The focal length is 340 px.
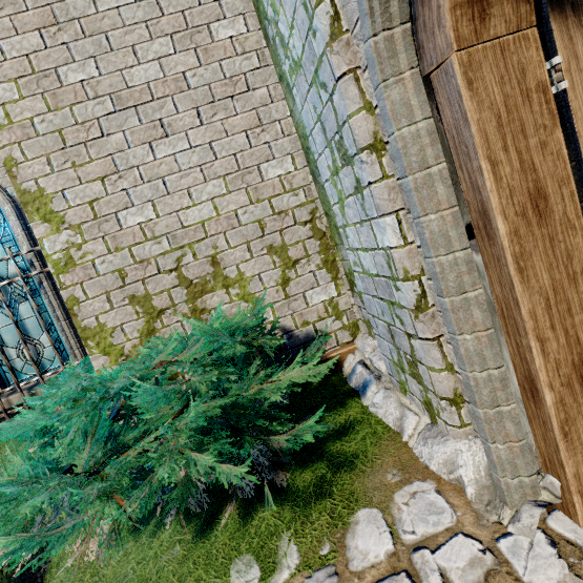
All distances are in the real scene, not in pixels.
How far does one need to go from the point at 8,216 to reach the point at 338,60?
6973 millimetres

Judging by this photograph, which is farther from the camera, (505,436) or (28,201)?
(28,201)

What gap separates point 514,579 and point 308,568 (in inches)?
38.7

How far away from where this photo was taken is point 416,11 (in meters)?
1.25

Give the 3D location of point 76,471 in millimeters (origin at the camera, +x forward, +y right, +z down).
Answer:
(2366, -1479, 1230)

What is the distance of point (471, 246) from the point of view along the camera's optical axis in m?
1.49

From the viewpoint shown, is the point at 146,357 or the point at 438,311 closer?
the point at 438,311

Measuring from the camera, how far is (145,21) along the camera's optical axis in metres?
3.38

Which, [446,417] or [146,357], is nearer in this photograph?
[446,417]

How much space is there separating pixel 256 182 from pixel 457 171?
2653mm

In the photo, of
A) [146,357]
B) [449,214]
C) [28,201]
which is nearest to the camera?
[449,214]

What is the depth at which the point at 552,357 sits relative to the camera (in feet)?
4.51

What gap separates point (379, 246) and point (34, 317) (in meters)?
7.04

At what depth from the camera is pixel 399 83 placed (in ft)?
4.25

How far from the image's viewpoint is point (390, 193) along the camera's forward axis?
69.5 inches

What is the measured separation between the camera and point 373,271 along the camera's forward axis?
2299 millimetres

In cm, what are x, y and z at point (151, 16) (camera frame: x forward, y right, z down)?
(338, -144, -284)

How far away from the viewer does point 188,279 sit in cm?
374

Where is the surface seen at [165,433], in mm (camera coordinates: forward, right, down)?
(2112, -777, 871)

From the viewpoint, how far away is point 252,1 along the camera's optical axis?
3.42 meters

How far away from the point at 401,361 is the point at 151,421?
1.90m

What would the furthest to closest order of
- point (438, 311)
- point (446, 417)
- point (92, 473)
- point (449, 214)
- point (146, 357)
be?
point (146, 357) > point (92, 473) > point (446, 417) > point (438, 311) > point (449, 214)

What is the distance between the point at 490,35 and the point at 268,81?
294cm
